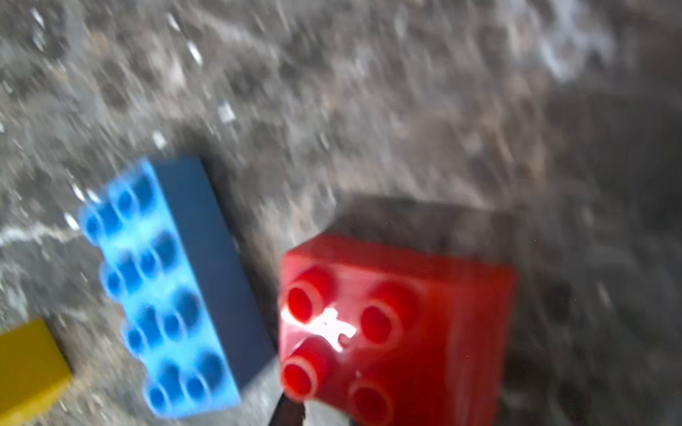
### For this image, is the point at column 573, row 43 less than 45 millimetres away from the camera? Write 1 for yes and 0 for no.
0

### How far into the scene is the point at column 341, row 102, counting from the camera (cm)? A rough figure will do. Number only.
9

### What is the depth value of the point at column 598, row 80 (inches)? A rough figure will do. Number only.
3

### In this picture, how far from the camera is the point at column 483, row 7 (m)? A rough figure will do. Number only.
0.07

